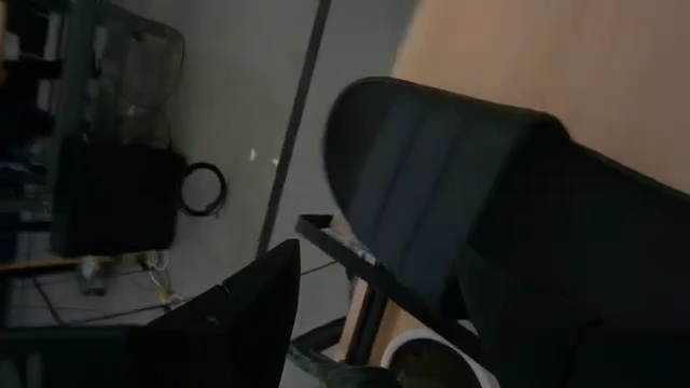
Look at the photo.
**Judging by depth only, is the surface at column 98, row 302 nearer to the viewer than the surface at column 192, row 15?**
No.

**Judging by depth only, is the surface at column 130, row 81 nearer to the viewer than the surface at column 530, row 23?**
No.

**Judging by depth only, is the surface at column 377, row 225 nearer to the viewer than the surface at column 37, row 28?**
Yes.

